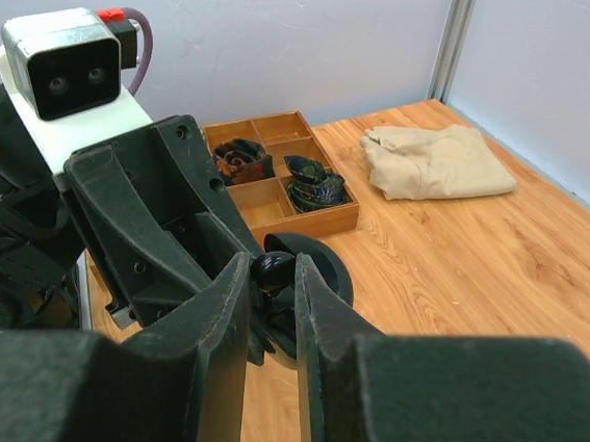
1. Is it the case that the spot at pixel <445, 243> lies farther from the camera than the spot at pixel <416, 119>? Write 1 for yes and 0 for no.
0
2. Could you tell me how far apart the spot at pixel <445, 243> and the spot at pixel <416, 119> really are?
Estimated: 33 centimeters.
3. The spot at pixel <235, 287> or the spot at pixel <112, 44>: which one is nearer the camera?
Pretty sure it's the spot at pixel <235, 287>.
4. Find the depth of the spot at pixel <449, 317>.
The depth is 48 centimeters.
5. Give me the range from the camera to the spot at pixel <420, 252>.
It's roughly 55 centimeters from the lens.
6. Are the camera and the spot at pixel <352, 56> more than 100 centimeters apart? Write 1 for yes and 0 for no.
0
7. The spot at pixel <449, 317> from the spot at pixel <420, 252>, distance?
They're about 10 centimeters apart.
